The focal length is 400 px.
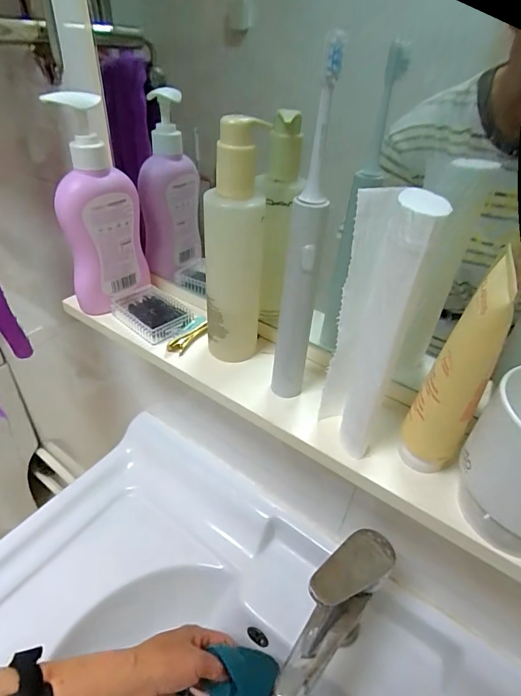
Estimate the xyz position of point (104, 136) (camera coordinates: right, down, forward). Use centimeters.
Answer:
(-14.2, -19.2, 36.1)

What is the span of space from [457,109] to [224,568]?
80.8cm

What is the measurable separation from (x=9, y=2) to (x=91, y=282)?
365 millimetres

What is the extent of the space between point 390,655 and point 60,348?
1.021 meters

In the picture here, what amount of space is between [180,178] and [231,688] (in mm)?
559

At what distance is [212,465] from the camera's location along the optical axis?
2.017 feet

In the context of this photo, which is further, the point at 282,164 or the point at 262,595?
the point at 262,595

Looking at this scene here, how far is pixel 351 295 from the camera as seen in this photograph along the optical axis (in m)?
0.250

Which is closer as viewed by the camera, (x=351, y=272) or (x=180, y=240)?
(x=351, y=272)

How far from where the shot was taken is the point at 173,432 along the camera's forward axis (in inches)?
25.62

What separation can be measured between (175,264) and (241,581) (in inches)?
16.83

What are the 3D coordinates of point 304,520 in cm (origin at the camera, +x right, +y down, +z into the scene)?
(6.0, 23.6, 54.3)

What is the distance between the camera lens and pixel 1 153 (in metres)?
0.788

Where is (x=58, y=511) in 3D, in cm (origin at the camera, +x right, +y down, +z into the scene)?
(-29.7, 24.0, 58.1)

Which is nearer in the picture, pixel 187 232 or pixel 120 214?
pixel 120 214

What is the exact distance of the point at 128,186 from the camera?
384mm

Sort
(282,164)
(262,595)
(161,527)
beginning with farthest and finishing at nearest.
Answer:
(161,527) → (262,595) → (282,164)

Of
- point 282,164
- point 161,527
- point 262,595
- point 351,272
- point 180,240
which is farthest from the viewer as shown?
point 161,527

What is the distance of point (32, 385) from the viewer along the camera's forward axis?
1.158m

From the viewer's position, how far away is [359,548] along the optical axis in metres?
0.364

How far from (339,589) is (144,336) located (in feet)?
0.930

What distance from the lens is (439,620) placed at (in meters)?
0.462

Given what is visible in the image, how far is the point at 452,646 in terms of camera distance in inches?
17.73
